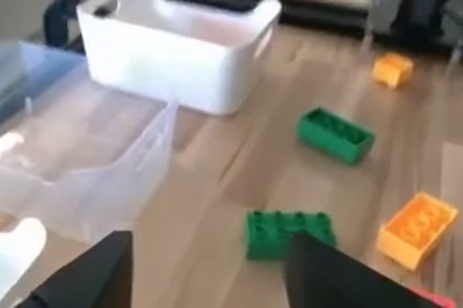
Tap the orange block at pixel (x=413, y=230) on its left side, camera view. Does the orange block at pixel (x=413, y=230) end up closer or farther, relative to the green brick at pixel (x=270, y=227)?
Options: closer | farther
farther
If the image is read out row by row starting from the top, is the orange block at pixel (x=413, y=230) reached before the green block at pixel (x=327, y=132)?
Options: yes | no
no
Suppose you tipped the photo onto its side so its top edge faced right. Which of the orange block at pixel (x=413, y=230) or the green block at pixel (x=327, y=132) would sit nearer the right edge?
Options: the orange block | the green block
the green block
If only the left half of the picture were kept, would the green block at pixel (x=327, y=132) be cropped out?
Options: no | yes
yes
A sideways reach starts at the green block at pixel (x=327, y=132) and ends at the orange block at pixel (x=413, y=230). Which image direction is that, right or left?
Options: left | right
right
